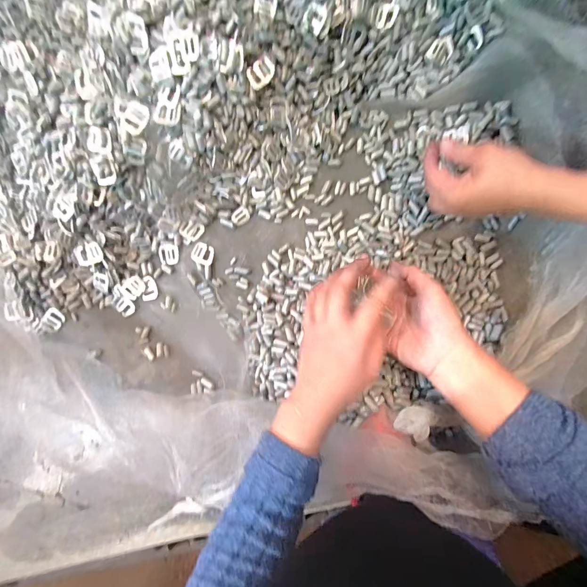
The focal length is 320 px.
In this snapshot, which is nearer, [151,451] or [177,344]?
[151,451]

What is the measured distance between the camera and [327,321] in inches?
11.83

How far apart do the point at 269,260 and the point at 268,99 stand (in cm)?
20.5

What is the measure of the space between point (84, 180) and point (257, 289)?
0.260 metres

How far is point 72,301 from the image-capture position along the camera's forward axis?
0.490 m

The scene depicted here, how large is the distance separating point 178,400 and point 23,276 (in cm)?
30.2

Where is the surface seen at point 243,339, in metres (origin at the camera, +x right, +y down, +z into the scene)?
(-0.070, 0.065, 0.456)

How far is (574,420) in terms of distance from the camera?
0.262 m

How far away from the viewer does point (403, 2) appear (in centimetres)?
42.3

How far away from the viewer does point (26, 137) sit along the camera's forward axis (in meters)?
0.446

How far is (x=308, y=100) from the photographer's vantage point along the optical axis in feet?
1.398

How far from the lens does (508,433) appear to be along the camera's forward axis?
269mm

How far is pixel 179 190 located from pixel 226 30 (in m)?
0.191

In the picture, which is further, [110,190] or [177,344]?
[177,344]

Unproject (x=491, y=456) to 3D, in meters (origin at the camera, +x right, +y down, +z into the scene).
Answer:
(0.174, 0.144, 0.286)

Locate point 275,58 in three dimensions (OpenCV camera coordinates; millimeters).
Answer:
(-22, -289, 398)

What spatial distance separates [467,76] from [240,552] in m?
0.576

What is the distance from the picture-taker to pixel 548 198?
0.959 ft

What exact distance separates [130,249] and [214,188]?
0.158m

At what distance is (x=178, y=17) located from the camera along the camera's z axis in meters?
0.359
